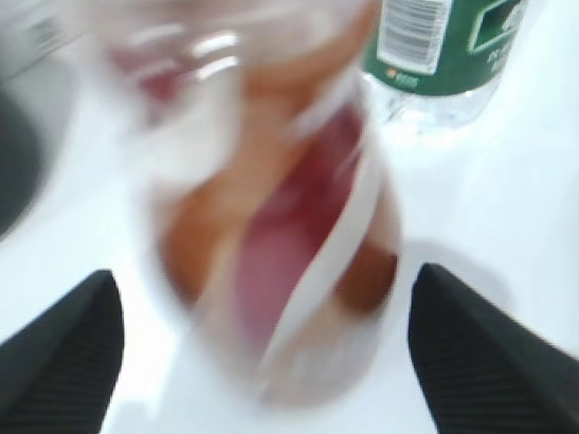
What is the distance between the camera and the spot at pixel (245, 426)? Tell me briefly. It's about 14.4 centimetres away.
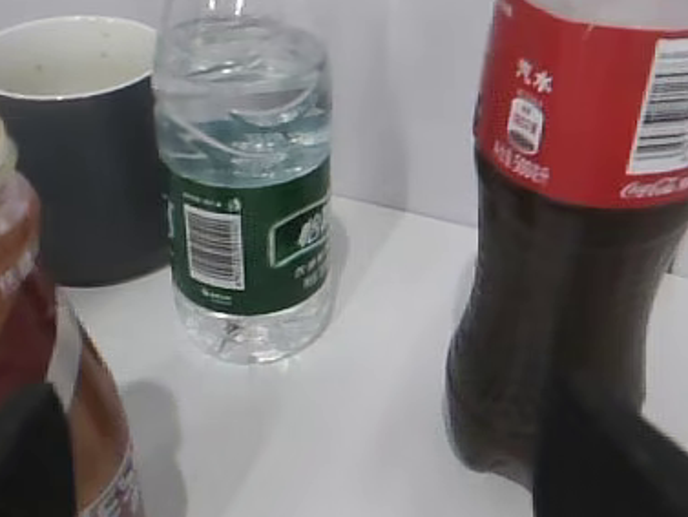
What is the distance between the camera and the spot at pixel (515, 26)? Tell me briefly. It's about 20.6 centimetres away.
